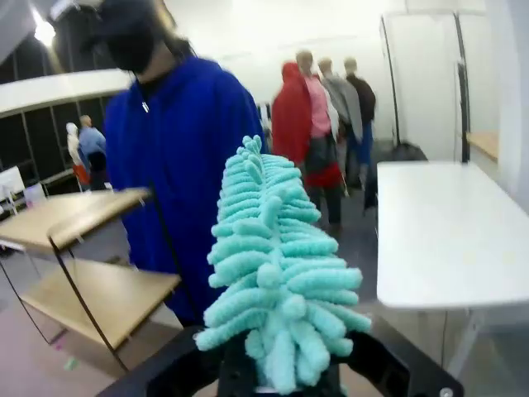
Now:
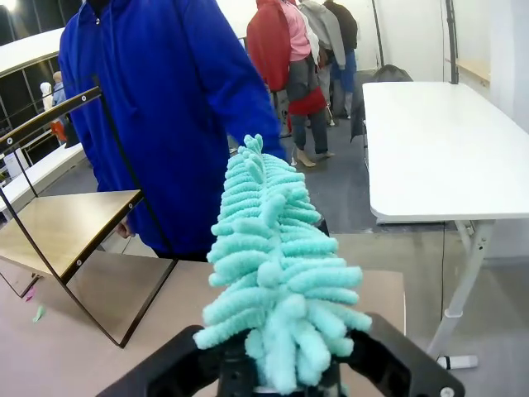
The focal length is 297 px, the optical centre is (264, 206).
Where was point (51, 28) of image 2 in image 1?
[83, 69]
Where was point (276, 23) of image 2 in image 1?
[300, 99]
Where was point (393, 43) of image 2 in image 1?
[408, 116]
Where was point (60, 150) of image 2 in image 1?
[84, 198]
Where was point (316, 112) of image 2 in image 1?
[332, 184]
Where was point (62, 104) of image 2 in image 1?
[123, 205]
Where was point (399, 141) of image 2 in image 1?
[407, 233]
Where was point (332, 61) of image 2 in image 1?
[350, 134]
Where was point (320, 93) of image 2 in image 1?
[337, 166]
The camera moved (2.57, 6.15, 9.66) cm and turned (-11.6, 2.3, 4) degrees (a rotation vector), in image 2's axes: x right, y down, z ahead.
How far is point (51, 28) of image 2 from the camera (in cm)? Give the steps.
Match in image 1: (83, 69)
Lens distortion: too large to triangulate
Estimated depth ~ 391.4 cm
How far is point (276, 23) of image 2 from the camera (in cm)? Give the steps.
Match in image 1: (300, 99)
Lens distortion: too large to triangulate
Estimated depth ~ 191.8 cm
